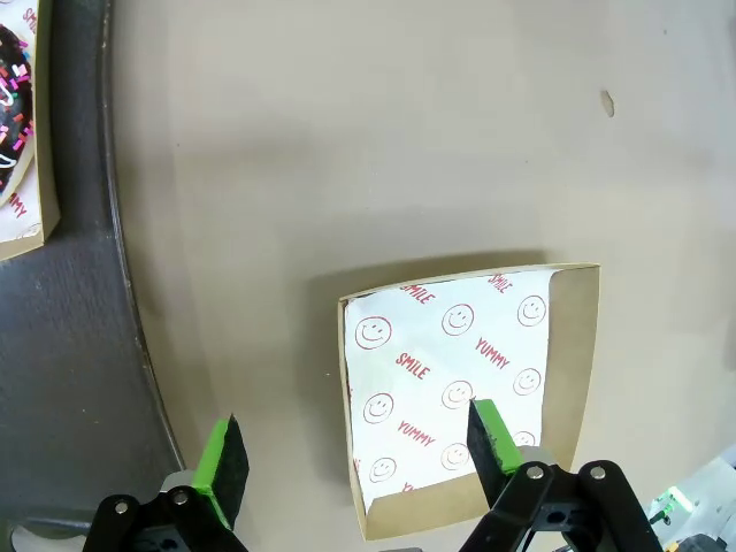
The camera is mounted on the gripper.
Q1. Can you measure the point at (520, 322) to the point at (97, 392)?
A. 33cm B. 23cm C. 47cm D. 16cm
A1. B. 23cm

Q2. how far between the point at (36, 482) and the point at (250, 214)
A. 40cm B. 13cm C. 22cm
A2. C. 22cm

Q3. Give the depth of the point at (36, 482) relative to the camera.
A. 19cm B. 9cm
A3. A. 19cm

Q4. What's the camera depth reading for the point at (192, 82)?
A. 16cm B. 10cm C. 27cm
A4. A. 16cm

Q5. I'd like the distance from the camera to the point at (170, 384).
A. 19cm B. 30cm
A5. A. 19cm

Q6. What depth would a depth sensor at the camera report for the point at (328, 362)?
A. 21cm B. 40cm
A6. A. 21cm

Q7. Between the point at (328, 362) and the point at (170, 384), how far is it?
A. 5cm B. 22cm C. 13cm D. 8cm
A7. D. 8cm

